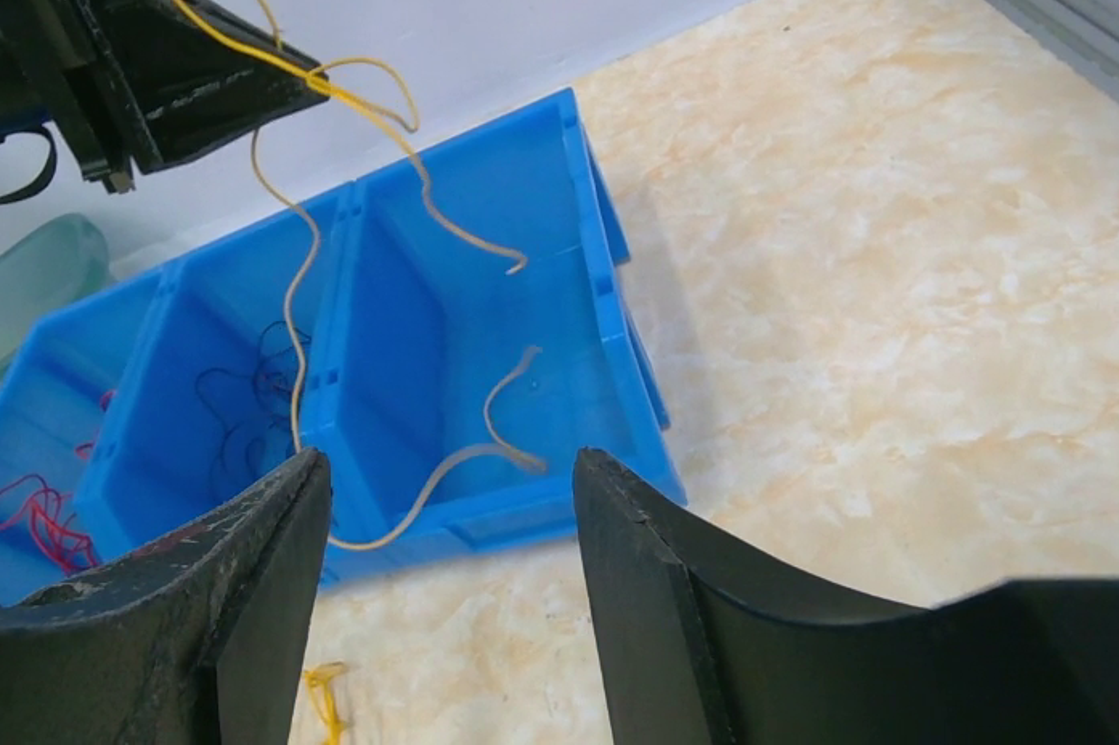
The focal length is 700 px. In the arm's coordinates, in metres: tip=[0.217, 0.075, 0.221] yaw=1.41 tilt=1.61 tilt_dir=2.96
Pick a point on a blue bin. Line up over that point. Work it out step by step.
Blue bin: at (435, 326)
Spot straight below the gripper: (679, 723)
Error right in the picture: about -0.112 m
Error up in the picture: about 0.264 m
Picture right, in the arm's axes = (cos(yaw), sin(yaw)) = (cos(1.41), sin(1.41)) = (0.160, 0.987)
Picture up, in the arm's axes = (-sin(yaw), cos(yaw)) = (-0.987, 0.160)
Move = error right * picture right + error up * picture up = -0.112 * (0.160, 0.987) + 0.264 * (-0.987, 0.160) = (-0.278, -0.068) m
New position = tip + move = (0.217, 0.075) + (-0.278, -0.068) = (-0.061, 0.007) m
Length of the move = sqrt((-0.278)^2 + (-0.068)^2) = 0.286 m
Lined up to begin with (within 0.02 m)? 0.286 >= 0.02, so no
